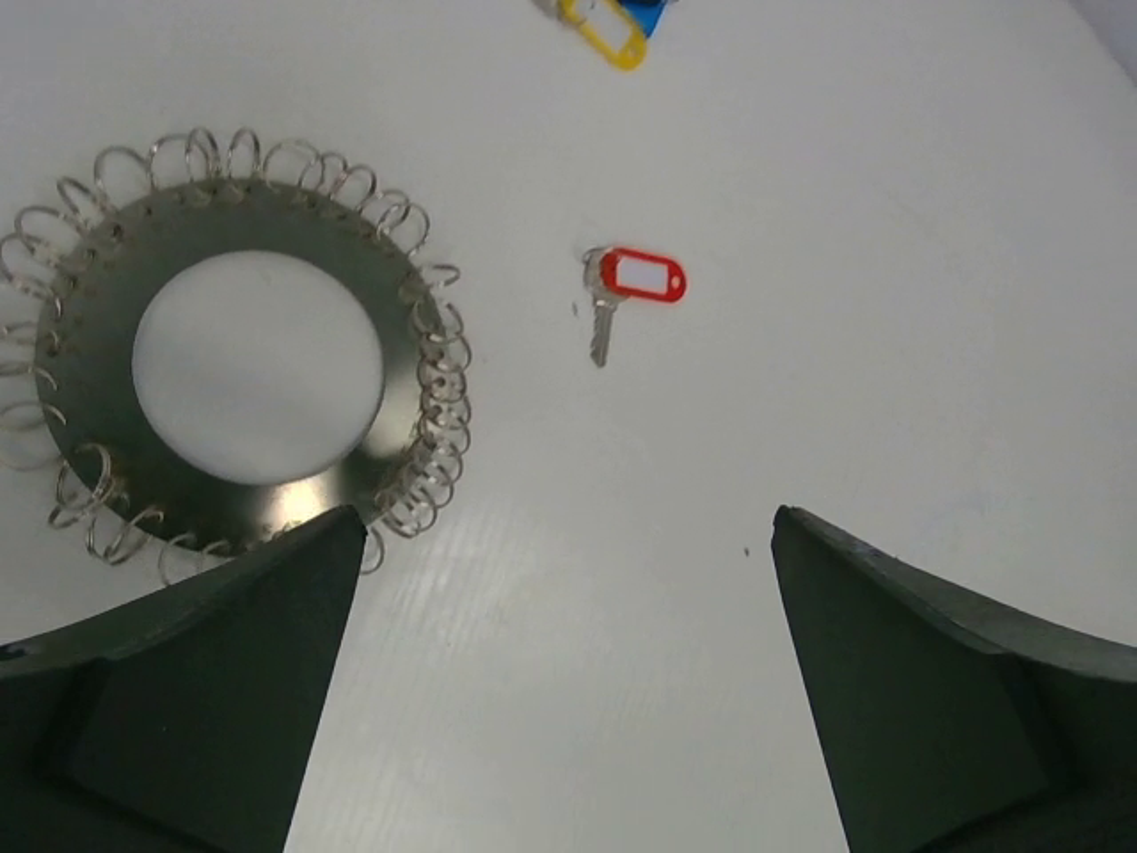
1. How wide should I open the fingers to get around the red-tagged key?
0.023 metres
2. how far the tag at (x=613, y=34) from the red-tagged key at (x=633, y=274)
0.113 metres
